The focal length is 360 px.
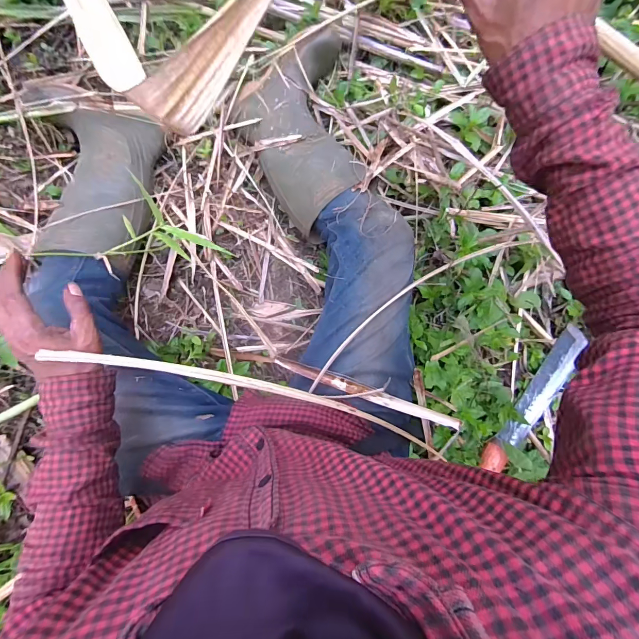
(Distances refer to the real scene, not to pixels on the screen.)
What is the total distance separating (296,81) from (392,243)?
402 mm

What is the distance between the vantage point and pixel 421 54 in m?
0.701

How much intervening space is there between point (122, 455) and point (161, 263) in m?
0.346

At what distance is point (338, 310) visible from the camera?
533mm

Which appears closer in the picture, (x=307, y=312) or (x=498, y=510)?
(x=498, y=510)

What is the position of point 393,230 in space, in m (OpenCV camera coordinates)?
(0.103, -0.124, 0.501)

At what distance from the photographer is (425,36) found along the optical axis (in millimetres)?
712

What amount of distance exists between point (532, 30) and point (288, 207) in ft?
1.424

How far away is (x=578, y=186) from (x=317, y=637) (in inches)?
12.65

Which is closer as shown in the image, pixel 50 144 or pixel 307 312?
pixel 307 312

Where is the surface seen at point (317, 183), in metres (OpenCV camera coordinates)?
(-0.004, -0.223, 0.588)

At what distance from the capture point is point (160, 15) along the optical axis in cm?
74.0

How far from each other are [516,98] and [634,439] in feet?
0.803

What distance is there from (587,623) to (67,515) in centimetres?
40.3

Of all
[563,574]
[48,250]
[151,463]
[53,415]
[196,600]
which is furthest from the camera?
[48,250]

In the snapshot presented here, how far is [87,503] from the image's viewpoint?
35.5 centimetres

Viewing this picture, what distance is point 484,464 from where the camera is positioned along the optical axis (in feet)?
1.967

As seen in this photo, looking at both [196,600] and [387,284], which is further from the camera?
[387,284]

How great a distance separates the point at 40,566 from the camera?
1.074 ft

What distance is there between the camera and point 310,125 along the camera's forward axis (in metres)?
0.644

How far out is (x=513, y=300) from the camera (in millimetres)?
634

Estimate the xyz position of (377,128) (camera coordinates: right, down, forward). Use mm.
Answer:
(105, -347, 655)

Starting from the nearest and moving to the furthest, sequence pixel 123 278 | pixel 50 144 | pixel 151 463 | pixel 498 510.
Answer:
1. pixel 498 510
2. pixel 151 463
3. pixel 123 278
4. pixel 50 144
